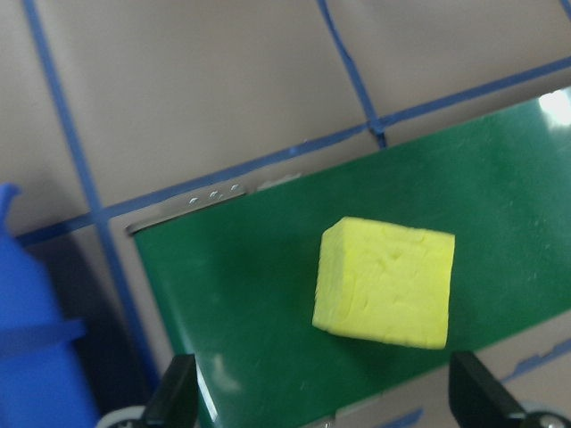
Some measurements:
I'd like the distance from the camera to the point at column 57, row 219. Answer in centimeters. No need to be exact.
Around 35 cm.
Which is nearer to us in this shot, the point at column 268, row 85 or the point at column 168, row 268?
The point at column 168, row 268 is the nearer one.
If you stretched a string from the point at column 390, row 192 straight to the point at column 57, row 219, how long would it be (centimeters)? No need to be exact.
27 cm or so.
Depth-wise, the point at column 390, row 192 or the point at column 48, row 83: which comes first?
The closer one is the point at column 390, row 192.
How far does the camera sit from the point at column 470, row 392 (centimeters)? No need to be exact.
That's 12 cm.
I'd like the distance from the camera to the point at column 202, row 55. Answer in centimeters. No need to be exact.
It's about 38 cm away.
